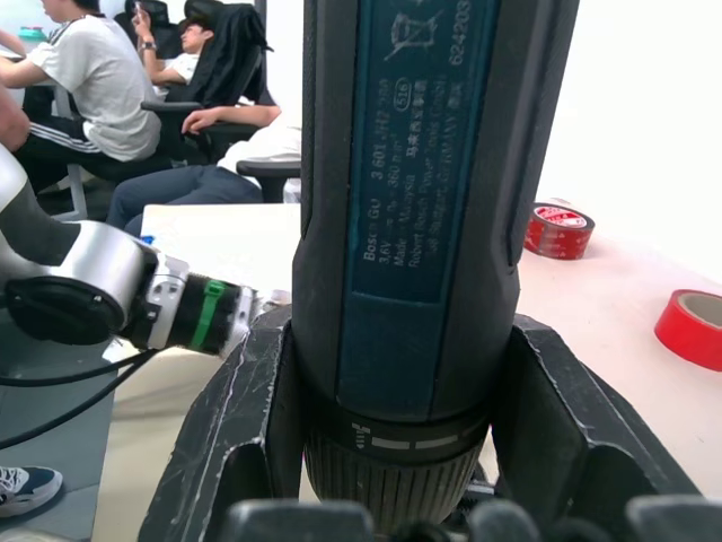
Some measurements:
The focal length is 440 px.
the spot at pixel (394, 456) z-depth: 7 cm
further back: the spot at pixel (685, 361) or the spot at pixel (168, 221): the spot at pixel (168, 221)
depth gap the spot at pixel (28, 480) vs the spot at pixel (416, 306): 91 cm
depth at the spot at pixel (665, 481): 5 cm
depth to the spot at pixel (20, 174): 25 cm
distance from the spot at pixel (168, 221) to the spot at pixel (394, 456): 62 cm
